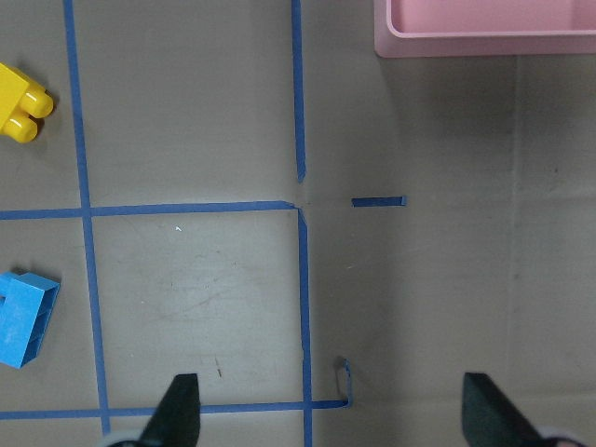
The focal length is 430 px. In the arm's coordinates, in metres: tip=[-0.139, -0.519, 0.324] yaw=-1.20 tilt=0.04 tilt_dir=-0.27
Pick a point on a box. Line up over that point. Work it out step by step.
Box: at (484, 42)
Where the gripper would land: (306, 253)
Offset right in the picture ~ 0.164 m
Offset up in the picture ~ 0.201 m
Picture right, in the arm's axes = (cos(yaw), sin(yaw)) = (cos(-1.20), sin(-1.20)) = (0.362, -0.932)
Picture up, in the arm's axes = (-sin(yaw), cos(yaw)) = (0.932, 0.362)
Move = offset right * picture right + offset up * picture up = 0.164 * (0.362, -0.932) + 0.201 * (0.932, 0.362) = (0.247, -0.080) m
Target = tip + move = (-0.139, -0.519) + (0.247, -0.080) = (0.108, -0.599) m
Distance to move = sqrt(0.247**2 + (-0.080)**2) = 0.260 m
Already lined up (within 0.02 m)? 0.260 >= 0.02, so no
